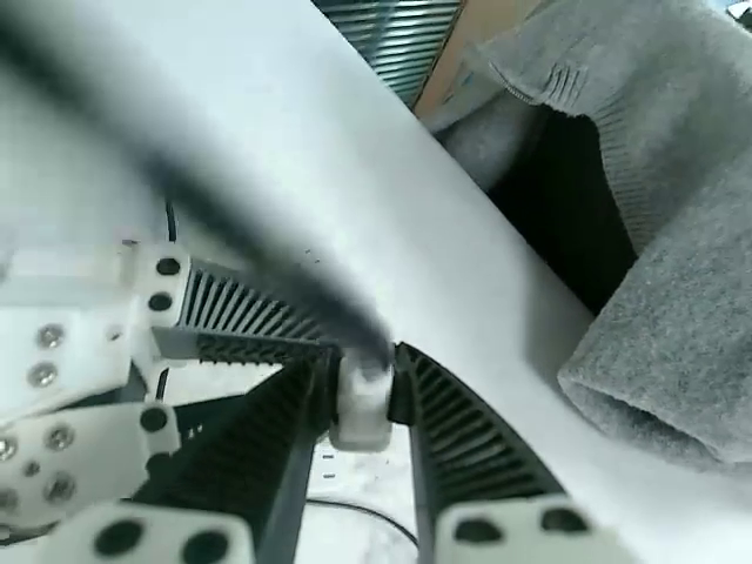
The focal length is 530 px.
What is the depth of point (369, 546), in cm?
32.9
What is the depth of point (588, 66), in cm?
40.3
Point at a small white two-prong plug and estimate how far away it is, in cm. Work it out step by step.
Location: (361, 411)
Opposite edges: (357, 451), (371, 364)
Apparent size = √((371 - 357)² + (451 - 364)²) = 88 px
True size ≈ 2.1 cm
Depth = focal length · true size / apparent size = 530 · 2.1 / 88 = 12.6 cm
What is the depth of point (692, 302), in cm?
34.7
